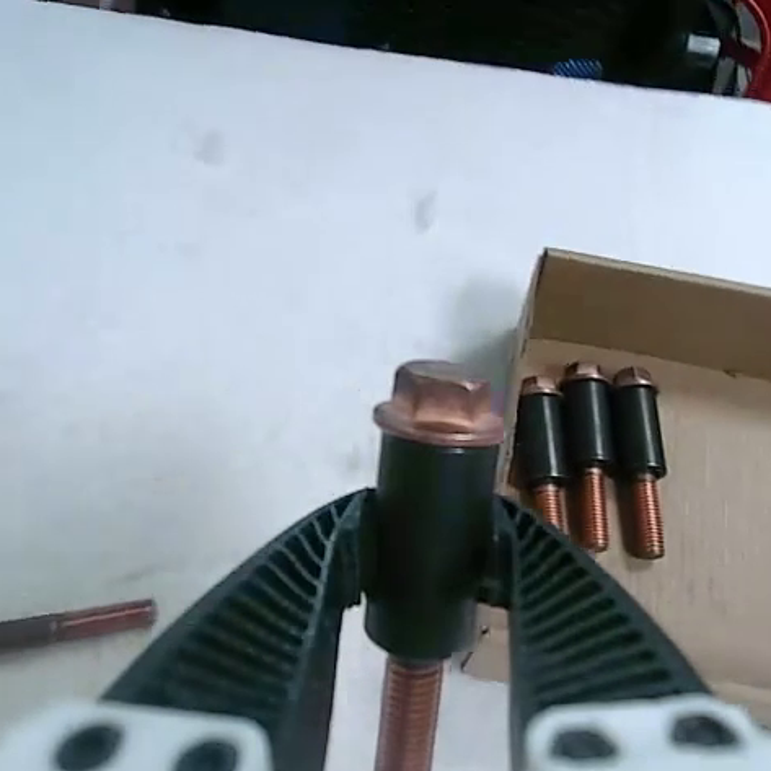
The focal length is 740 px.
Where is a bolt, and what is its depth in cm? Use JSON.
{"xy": [636, 414], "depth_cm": 28.4}
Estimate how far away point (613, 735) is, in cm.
7.6
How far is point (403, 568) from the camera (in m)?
0.12
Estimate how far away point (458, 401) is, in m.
0.12
